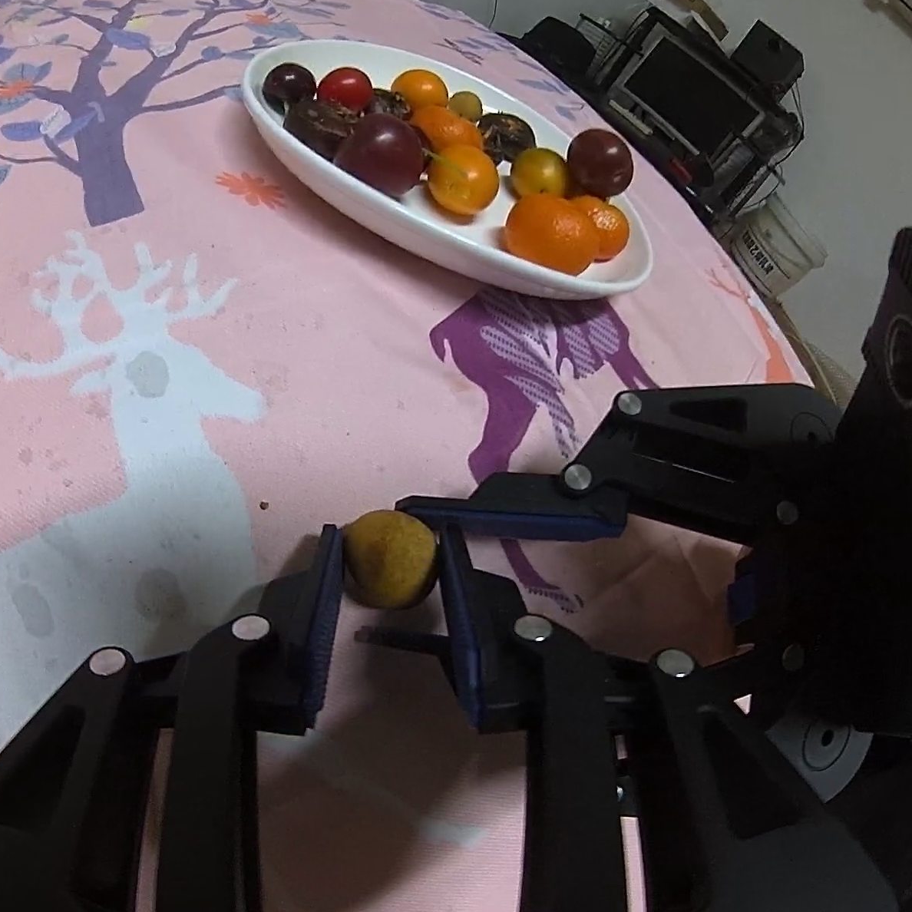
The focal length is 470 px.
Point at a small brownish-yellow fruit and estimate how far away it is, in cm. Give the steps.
Location: (389, 547)
Edge pixels: (389, 510), (389, 609)
Apparent span = 609 − 510 = 99 px
Actual span ≈ 2.5 cm
Distance = focal length × actual span / apparent span = 470 × 2.5 / 99 = 11.9 cm
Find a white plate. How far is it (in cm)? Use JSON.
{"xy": [411, 221], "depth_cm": 15.6}
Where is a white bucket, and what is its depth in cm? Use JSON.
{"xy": [773, 249], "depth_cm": 94.7}
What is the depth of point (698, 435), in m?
0.109
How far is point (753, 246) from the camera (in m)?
1.000
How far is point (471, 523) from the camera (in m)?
0.120
